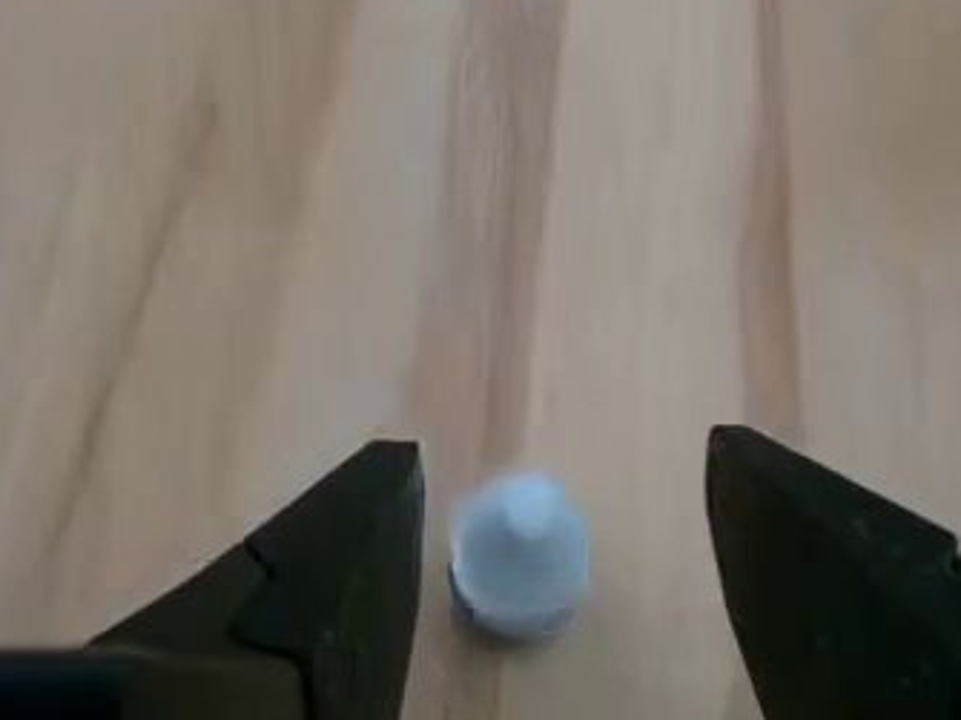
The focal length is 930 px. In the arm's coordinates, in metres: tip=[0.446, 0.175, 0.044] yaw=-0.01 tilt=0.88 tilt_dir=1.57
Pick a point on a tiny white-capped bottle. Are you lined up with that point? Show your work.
Tiny white-capped bottle: at (517, 555)
Going straight down, the gripper lands at: (563, 476)
Error right in the picture ≈ -0.006 m
Error up in the picture ≈ -0.009 m
Picture right, in the arm's axes = (cos(yaw), sin(yaw)) = (cos(-0.01), sin(-0.01)) = (1.000, -0.010)
Picture up, in the arm's axes = (-sin(yaw), cos(yaw)) = (0.010, 1.000)
Move = error right * picture right + error up * picture up = -0.006 * (1.000, -0.010) + (-0.009) * (0.010, 1.000) = (-0.006, -0.009) m
New position = tip + move = (0.446, 0.175) + (-0.006, -0.009) = (0.440, 0.166) m
Length of the move = sqrt((-0.006)^2 + (-0.009)^2) = 0.011 m
Lined up (within 0.02 m)? 0.011 < 0.02, so yes
